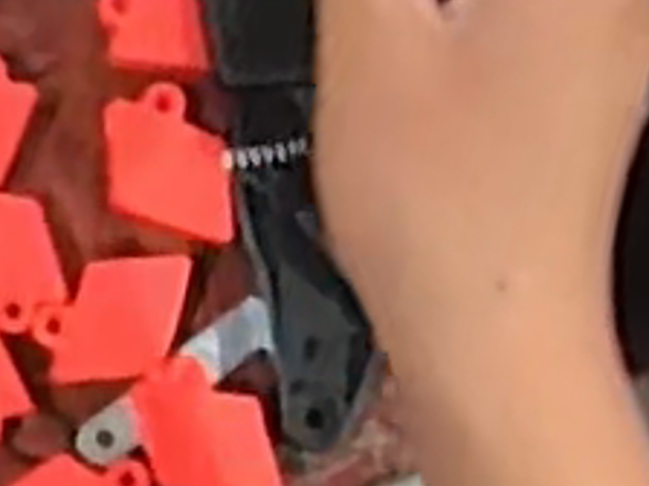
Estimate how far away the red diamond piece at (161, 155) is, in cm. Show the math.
Endpoints: (170, 84), (170, 234)
Real size ≈ 3.8 cm
Apparent size = 234 - 84 = 150 px
Focal length ≈ 1890 px
Distance from the camera = focal length · real size / apparent size = 1890 · 3.8 / 150 = 47.9 cm
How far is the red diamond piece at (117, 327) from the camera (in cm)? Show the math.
Endpoints: (57, 320), (181, 319)
Real size ≈ 3.1 cm
Apparent size = √((181 - 57)² + (320 - 319)²) = 124 px
Distance from the camera = focal length · real size / apparent size = 1890 · 3.1 / 124 = 47.2 cm
